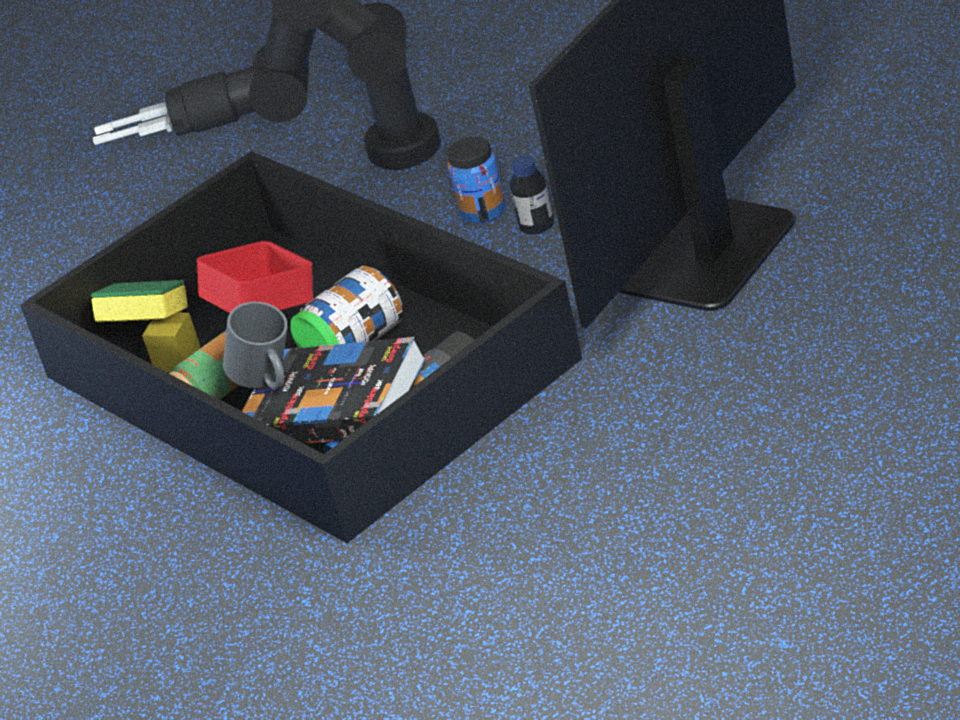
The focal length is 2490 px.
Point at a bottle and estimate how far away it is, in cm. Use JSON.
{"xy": [530, 197], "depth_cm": 326.0}
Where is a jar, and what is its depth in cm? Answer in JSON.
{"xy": [475, 180], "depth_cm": 329.3}
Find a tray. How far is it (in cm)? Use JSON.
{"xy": [255, 277], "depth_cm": 318.9}
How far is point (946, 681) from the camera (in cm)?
250.4
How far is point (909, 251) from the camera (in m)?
3.098
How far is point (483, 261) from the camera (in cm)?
307.2
